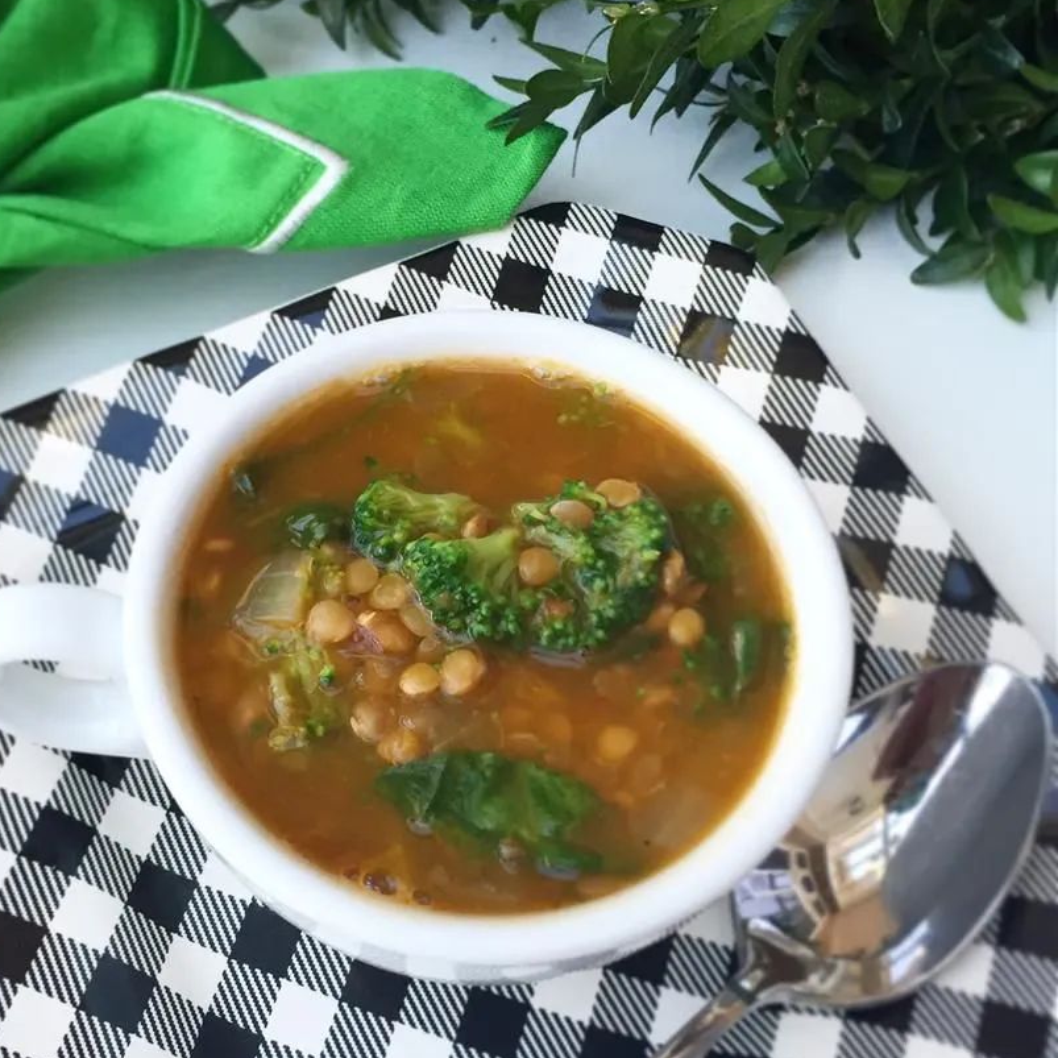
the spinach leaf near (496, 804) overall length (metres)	0.037
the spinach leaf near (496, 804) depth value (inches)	13.7
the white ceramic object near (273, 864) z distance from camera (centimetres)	34.8
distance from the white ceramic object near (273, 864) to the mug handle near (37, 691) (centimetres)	5.9
